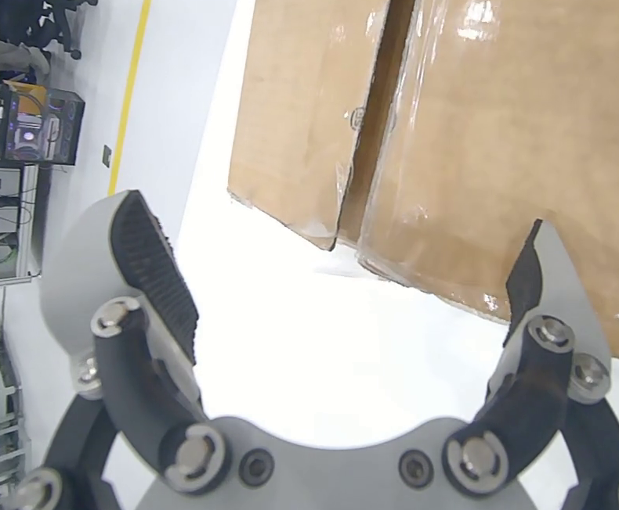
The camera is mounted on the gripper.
Prompt: delta depth the spot at [441, 197] vs the spot at [395, 446]?
Response: 0.070 m

Prompt: delta depth the spot at [276, 11] vs the spot at [327, 491]?
Response: 0.141 m

Prompt: delta depth the spot at [24, 346] vs the spot at [16, 41]?
Response: 1.457 m

Prompt: does the camera sit more than 0.2 m from the spot at [107, 436]
Response: no

